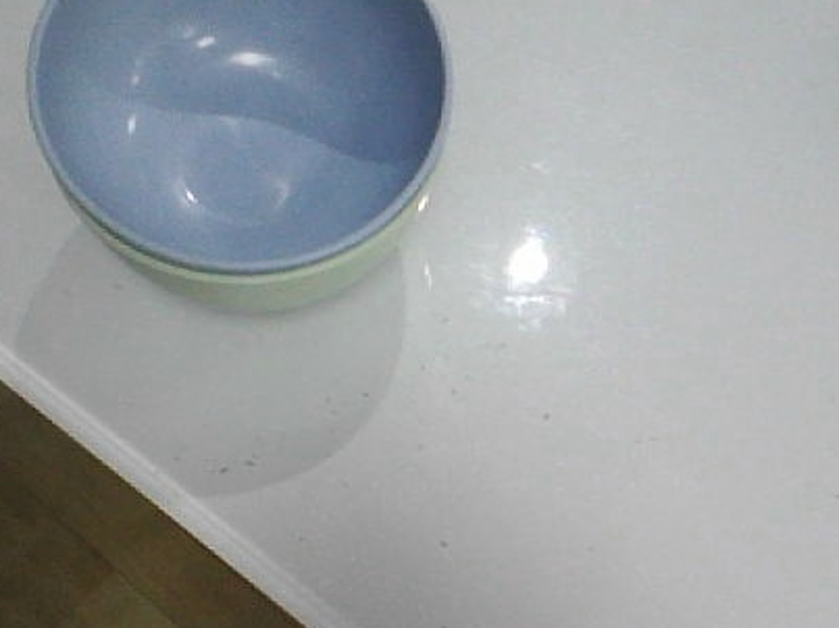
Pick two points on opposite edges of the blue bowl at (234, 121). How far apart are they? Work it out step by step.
Real size ≈ 12.9 cm
Edge pixels: (34, 124), (442, 124)
Size in pixels = 442 − 34 = 408 px
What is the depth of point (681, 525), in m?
0.354
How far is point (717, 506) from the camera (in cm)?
35.7
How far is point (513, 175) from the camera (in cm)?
40.8
